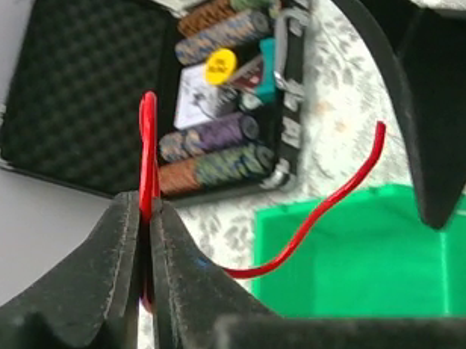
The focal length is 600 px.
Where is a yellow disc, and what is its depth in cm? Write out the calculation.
Location: (221, 61)
Opposite edges: (206, 80), (232, 53)
Span in the image = sqrt((232 - 206)**2 + (80 - 53)**2) = 37 px
Actual span ~ 4.9 cm
Depth = focal length * actual span / span in the image = 600 * 4.9 / 37 = 79.5 cm
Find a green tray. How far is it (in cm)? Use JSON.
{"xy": [369, 260], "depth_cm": 53.5}
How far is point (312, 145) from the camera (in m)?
0.64
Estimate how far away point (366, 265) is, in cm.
53.6
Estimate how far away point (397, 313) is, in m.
0.50
